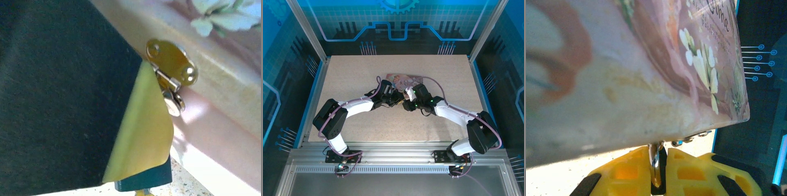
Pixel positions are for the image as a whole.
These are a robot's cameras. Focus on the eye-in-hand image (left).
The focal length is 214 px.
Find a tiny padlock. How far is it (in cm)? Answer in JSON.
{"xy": [145, 179], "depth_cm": 8.4}
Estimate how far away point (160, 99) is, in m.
0.070
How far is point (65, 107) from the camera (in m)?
0.051
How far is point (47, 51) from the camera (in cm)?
4.9
